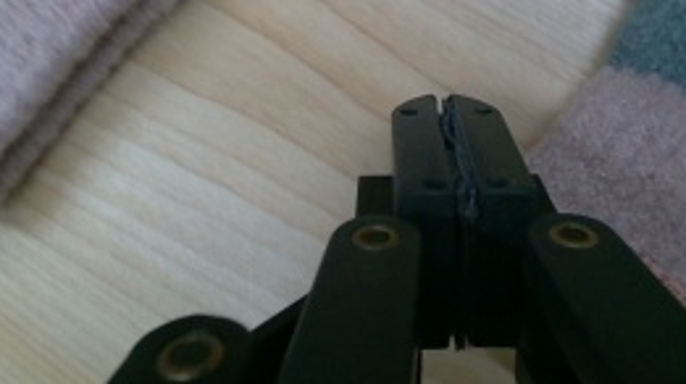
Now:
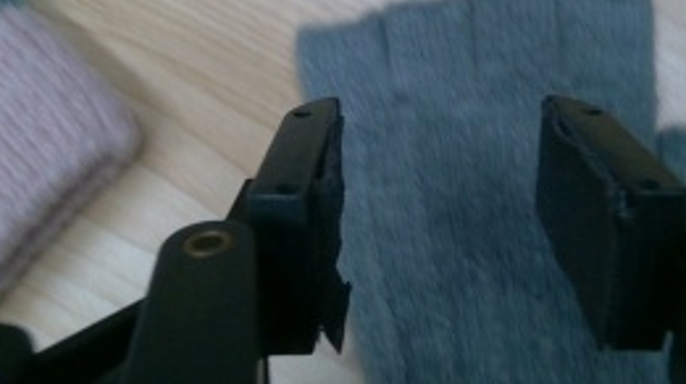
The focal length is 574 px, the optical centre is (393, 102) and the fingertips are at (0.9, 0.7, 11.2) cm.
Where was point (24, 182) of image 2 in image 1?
[67, 3]
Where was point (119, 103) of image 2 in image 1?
out of view
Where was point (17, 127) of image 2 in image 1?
out of view
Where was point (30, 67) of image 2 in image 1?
out of view
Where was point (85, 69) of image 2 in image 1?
out of view
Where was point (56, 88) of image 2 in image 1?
out of view
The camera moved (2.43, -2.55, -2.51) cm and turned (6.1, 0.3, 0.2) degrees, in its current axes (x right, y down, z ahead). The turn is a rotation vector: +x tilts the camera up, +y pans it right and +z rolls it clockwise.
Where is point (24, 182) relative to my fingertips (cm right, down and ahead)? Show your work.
In image 1: (67, 3)
Lens distortion: small
Without the rotation = (67, 3) rotated by (-6.1, -0.3, -0.2) degrees = (67, 66)
Shift in y = 66 - 182 = -116 px
Pixels from centre = 66 - 102 = -36 px
Depth = (focal length * move down - pixels from centre * move ahead) / shift = (574 * (-2.55) - (-36) * (-2.51)) / (-116) = (-1463.7 - 90.36) / (-116) = -1554.06 / (-116) = 13.4 cm
Right of the camera = (x - centre x) * depth / focal length = (24 - 393) * 13.4 / 574 = -8.6 cm
Down from the camera = (y - centre y) * depth / focal length = (182 - 102) * 13.4 / 574 = 1.9 cm
From the fingertips = (right, down, depth) - fingertips = (-8.6, 1.9, 13.4) - (0.9, 0.7, 11.2) = (-9.5, 1.2, 2.2) cm
Would the fingertips close on that exact spot? no
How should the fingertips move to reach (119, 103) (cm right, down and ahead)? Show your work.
In image 1: out of view, so can't triangulate
Depth by eye ~ 14.2 cm
Right of the camera = (x - centre x) * depth / focal length = (119 - 393) * 14.2 / 574 = -6.8 cm
Down from the camera = (y - centre y) * depth / focal length = (103 - 102) * 14.2 / 574 = 0.0 cm
From the fingertips = (right, down, depth) - fingertips = (-6.8, 0.0, 14.2) - (0.9, 0.7, 11.2) = (-7.7, -0.7, 3.0) cm
Would the fingertips close on that exact spot? no
